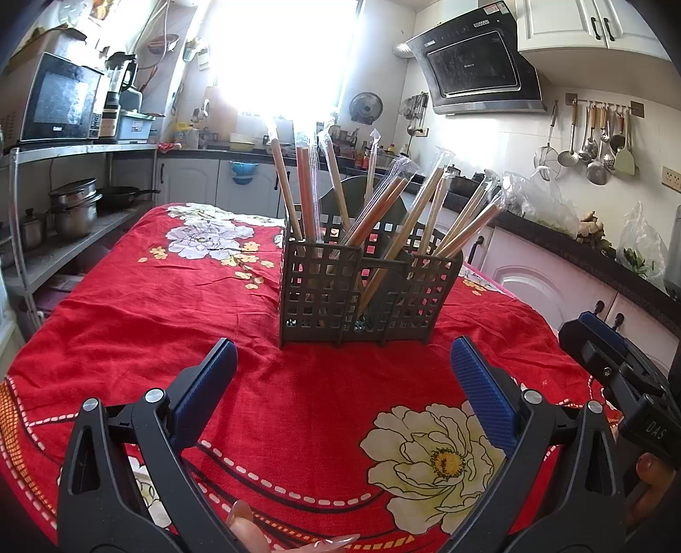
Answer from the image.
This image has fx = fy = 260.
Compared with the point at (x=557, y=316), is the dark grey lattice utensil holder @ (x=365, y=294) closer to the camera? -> yes
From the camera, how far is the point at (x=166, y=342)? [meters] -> 0.198m
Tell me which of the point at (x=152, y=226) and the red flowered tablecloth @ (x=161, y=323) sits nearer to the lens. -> the red flowered tablecloth @ (x=161, y=323)
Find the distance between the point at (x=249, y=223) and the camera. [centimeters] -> 52.0cm
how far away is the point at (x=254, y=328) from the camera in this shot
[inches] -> 9.8in
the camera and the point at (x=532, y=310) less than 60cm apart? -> yes
